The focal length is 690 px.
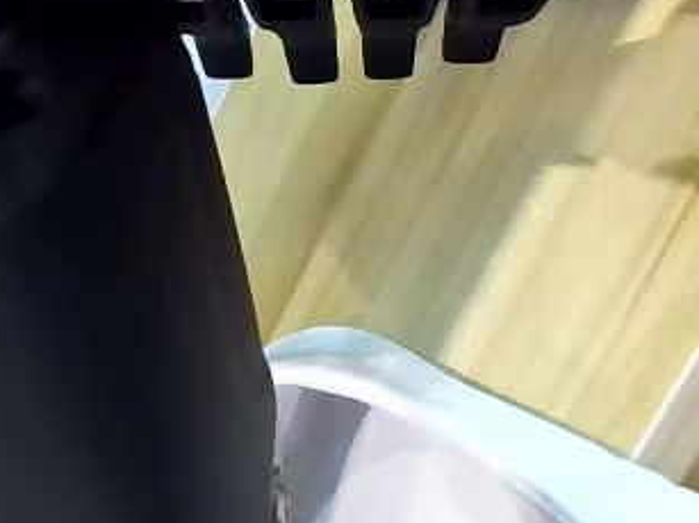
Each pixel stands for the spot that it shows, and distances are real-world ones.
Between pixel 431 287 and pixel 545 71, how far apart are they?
75 mm

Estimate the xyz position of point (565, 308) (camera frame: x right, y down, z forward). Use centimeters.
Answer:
(5.2, 1.1, 17.0)

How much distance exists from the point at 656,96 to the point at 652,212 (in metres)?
0.030

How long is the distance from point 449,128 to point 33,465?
19.7 cm

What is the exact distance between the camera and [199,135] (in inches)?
2.55

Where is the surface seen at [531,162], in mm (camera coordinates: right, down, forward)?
(52, -28, 196)

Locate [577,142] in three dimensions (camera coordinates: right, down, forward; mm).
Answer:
(61, -32, 184)

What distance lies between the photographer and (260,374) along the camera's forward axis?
0.270 feet

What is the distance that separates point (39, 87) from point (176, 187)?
0.016 metres

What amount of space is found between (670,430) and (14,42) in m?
0.133

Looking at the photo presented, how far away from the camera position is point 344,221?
27.9cm

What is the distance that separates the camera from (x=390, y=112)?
0.268 meters

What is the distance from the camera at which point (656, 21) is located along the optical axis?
6.57 inches

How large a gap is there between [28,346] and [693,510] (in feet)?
0.397

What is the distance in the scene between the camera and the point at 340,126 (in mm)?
277

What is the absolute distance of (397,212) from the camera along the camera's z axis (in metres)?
0.249

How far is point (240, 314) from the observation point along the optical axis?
77 millimetres

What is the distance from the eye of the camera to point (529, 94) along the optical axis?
20.4cm
